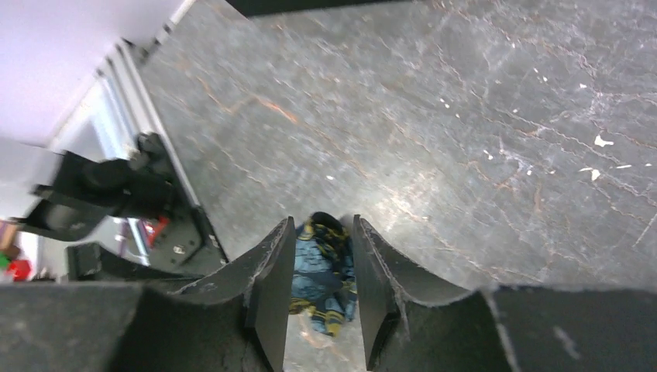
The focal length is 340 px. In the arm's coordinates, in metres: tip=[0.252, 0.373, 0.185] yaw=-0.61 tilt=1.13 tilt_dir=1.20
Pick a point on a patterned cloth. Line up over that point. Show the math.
Patterned cloth: at (322, 279)
Going straight down, the gripper lands at: (411, 237)
Offset right in the image ~ -0.056 m
Offset up in the image ~ -0.034 m
Image right, in the arm's axes = (cos(yaw), sin(yaw)) = (cos(-0.61), sin(-0.61)) = (0.820, -0.573)
Image up, in the arm's axes = (-sin(yaw), cos(yaw)) = (0.573, 0.820)
Move = offset right * image right + offset up * image up = -0.056 * (0.820, -0.573) + (-0.034) * (0.573, 0.820) = (-0.065, 0.004) m
Target = tip + move = (0.252, 0.373) + (-0.065, 0.004) = (0.187, 0.377) m
Distance to move = sqrt((-0.065)**2 + 0.004**2) = 0.065 m
Already lined up (within 0.02 m)? 0.065 >= 0.02, so no
